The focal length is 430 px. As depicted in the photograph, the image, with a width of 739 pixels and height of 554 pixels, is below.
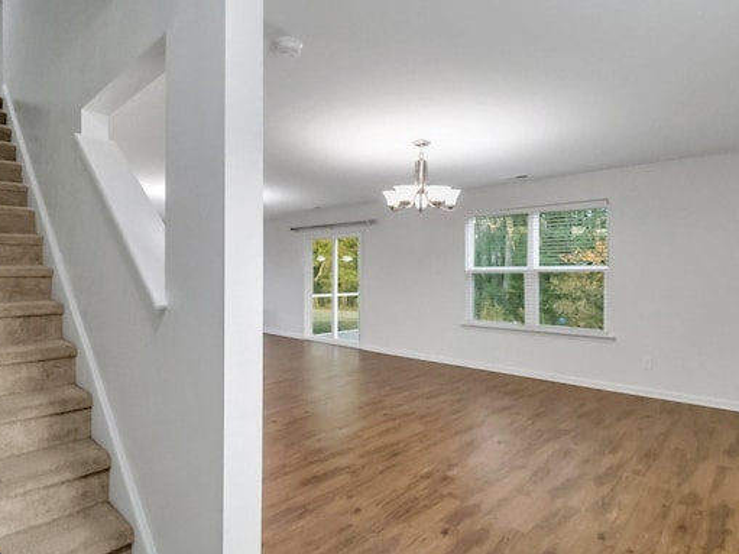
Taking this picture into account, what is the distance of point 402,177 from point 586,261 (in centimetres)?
238

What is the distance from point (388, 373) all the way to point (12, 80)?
178 inches

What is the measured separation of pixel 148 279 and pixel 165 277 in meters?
0.08

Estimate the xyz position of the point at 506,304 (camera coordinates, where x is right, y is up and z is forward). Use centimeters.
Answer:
(182, -36, 572)

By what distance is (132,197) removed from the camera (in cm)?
162

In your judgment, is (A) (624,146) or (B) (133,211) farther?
(A) (624,146)

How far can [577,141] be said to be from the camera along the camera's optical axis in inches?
149

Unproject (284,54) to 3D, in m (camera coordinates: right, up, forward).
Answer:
(-0.45, 1.18, 2.29)

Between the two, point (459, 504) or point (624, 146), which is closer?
point (459, 504)

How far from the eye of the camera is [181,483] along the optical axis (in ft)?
4.09

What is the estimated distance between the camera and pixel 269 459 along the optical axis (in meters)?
2.90

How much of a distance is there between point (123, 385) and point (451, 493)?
1841 millimetres

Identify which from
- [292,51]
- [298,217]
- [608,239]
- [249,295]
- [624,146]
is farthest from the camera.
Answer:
[298,217]

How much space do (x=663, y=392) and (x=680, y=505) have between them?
247 cm

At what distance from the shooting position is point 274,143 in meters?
3.93

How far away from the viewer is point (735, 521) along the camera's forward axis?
2249mm

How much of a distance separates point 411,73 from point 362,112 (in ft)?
2.22

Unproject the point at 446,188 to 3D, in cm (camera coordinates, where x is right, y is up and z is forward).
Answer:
(65, 75, 367)

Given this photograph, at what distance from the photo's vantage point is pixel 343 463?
286cm

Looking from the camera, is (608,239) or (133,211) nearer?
(133,211)

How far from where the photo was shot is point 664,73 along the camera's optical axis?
2477mm

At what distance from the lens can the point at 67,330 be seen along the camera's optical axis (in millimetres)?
1946

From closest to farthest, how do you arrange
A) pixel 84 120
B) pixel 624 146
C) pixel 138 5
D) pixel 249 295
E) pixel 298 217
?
pixel 249 295 → pixel 138 5 → pixel 84 120 → pixel 624 146 → pixel 298 217
